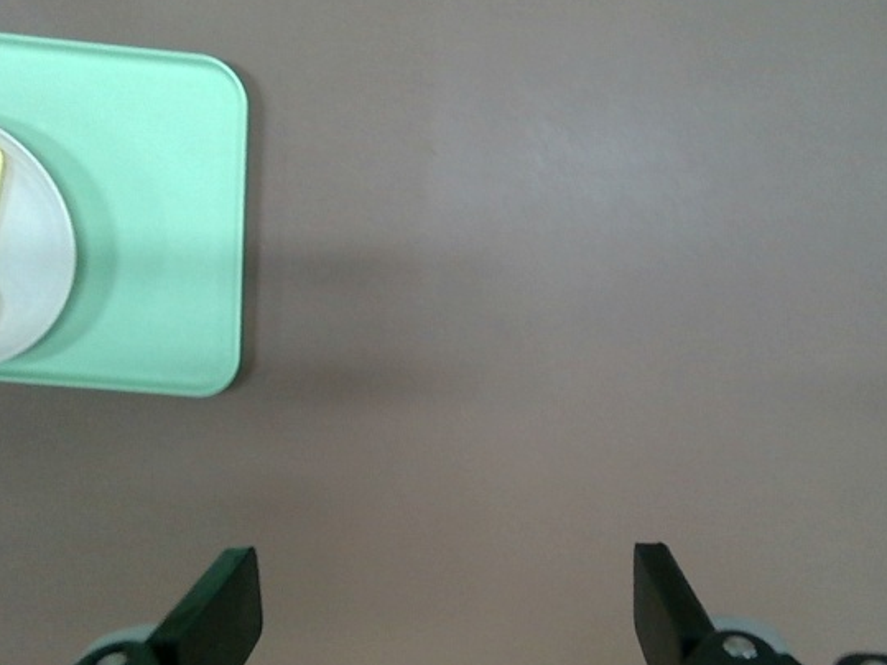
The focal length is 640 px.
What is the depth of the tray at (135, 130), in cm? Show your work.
Physical size ≈ 26.9 cm
Edge pixels: (93, 388), (104, 45)
Apparent size = √((104 − 93)² + (388 − 45)²) = 343 px
Depth = focal length × physical size ÷ apparent size = 640 × 26.9 ÷ 343 = 50.2 cm
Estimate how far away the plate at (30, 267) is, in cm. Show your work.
Physical size ≈ 16.7 cm
Edge pixels: (17, 142), (17, 354)
Apparent size = 354 − 142 = 212 px
Depth = focal length × physical size ÷ apparent size = 640 × 16.7 ÷ 212 = 50.4 cm
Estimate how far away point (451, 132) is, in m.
0.50
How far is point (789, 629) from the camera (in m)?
0.59
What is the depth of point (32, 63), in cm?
47.7
